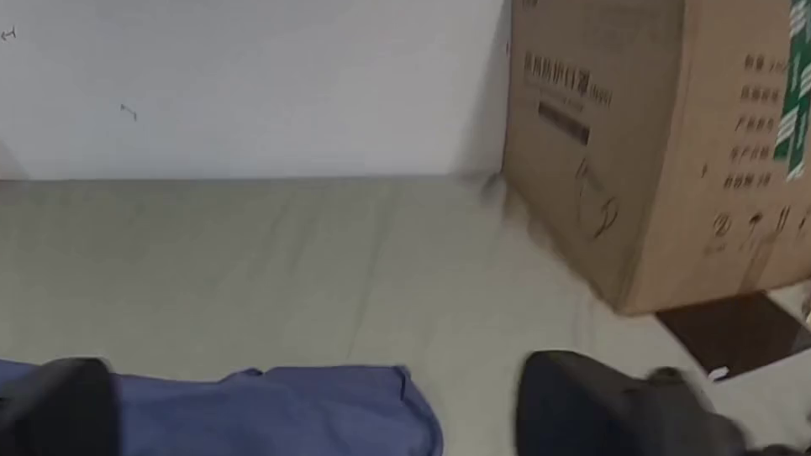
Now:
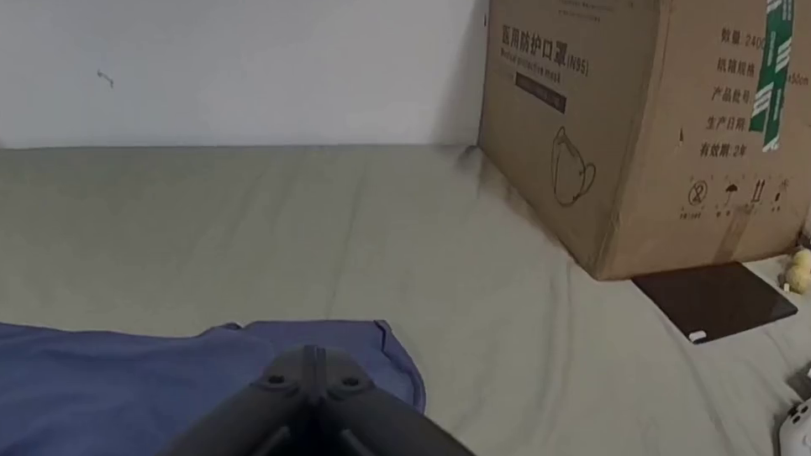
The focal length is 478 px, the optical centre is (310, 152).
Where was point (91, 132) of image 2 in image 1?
[115, 164]
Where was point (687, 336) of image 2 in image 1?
[709, 373]
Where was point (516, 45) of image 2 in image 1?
[538, 73]
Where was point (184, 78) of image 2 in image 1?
[207, 111]
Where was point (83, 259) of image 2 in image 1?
[107, 298]
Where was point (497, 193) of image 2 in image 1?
[521, 224]
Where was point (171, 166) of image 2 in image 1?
[195, 200]
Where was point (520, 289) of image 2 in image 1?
[542, 327]
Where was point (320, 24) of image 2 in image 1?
[341, 55]
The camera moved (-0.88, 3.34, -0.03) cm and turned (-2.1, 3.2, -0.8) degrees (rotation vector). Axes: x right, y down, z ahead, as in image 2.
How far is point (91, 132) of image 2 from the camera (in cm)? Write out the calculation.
Same point in image 1: (115, 164)
Lens distortion: too large to triangulate
Depth by eye ~ 113.9 cm
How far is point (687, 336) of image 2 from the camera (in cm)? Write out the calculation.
Same point in image 1: (709, 373)
Lens distortion: too large to triangulate
Depth by eye ~ 46.2 cm
